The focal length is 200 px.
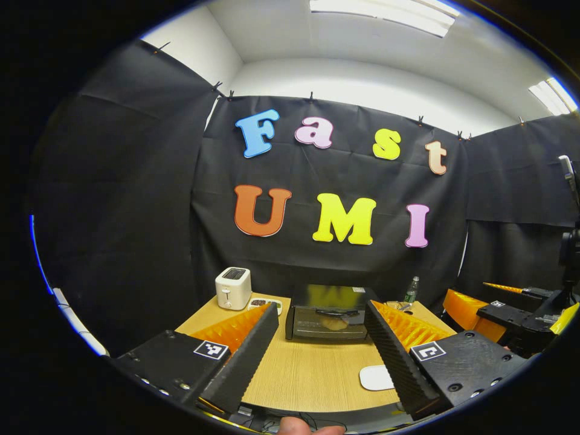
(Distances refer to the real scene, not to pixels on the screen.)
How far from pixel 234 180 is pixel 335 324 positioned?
0.97 metres

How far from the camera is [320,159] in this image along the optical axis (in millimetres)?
1064

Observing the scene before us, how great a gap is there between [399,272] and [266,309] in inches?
43.64

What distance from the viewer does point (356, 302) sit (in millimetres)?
584

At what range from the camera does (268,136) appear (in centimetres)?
107.6

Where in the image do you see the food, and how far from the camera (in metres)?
(335, 324), 0.548 metres

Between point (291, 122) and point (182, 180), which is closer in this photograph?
point (182, 180)

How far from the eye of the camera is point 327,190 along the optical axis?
105.5 centimetres

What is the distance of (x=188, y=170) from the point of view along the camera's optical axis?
3.116 ft

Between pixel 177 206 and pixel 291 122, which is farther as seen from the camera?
pixel 291 122

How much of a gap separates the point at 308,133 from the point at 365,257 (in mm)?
899

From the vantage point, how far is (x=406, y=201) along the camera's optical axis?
3.254 ft

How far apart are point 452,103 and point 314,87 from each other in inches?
43.93

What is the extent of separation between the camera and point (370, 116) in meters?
1.04

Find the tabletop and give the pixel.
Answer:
(316,369)

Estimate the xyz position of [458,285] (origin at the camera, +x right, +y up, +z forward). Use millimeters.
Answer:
(1108, -531, 843)

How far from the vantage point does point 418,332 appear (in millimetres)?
73

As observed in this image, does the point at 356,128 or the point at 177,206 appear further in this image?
the point at 356,128

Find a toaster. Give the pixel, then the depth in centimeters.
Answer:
(233, 288), 74.2 centimeters

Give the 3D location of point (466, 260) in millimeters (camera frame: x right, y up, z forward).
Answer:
(1141, -322, 837)
